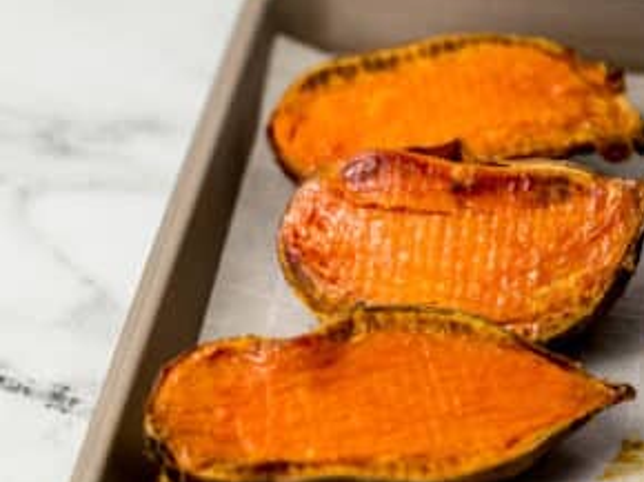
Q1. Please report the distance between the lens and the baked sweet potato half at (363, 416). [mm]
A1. Close to 819 mm.

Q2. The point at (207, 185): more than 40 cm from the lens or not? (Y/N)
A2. Y

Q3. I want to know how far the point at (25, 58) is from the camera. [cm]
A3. About 107.4 cm.

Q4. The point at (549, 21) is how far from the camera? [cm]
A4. Close to 101.9 cm.

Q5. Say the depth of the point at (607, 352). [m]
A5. Estimated at 0.890 m.

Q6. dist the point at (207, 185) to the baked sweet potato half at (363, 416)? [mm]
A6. Around 143 mm, point to point.

